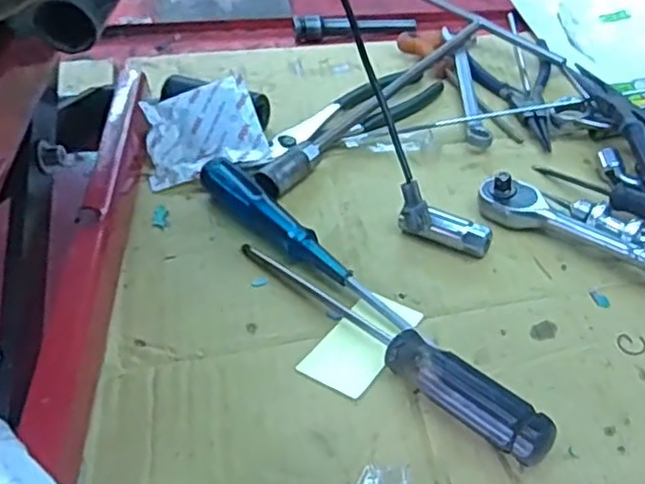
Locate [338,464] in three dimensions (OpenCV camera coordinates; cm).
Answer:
(0.9, 11.4, 34.3)

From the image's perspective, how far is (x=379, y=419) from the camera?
359 mm

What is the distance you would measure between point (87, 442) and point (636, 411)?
291 millimetres

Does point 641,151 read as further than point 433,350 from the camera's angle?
Yes

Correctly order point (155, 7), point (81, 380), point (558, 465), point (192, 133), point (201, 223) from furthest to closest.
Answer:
1. point (155, 7)
2. point (192, 133)
3. point (201, 223)
4. point (81, 380)
5. point (558, 465)

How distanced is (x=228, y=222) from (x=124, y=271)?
0.073m

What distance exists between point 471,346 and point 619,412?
0.094 meters

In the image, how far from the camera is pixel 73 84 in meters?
0.638

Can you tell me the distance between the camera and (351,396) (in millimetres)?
370

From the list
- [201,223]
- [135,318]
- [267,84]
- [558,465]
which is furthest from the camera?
[267,84]

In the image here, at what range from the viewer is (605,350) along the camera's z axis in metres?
0.376

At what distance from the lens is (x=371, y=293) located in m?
0.415

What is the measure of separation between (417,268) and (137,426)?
18.8cm

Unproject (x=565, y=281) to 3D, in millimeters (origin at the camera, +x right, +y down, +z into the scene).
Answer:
(162, 26, 422)

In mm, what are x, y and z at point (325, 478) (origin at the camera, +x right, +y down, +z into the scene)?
(3, 119, 337)

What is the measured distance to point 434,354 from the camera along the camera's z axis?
1.158ft

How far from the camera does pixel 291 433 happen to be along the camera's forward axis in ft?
1.177

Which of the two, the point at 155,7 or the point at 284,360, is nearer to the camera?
the point at 284,360

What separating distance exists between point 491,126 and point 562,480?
1.075ft

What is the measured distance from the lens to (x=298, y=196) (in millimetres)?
506

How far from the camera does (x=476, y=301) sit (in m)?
0.414

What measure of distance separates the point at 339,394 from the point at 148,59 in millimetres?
411

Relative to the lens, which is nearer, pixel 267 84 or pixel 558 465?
pixel 558 465
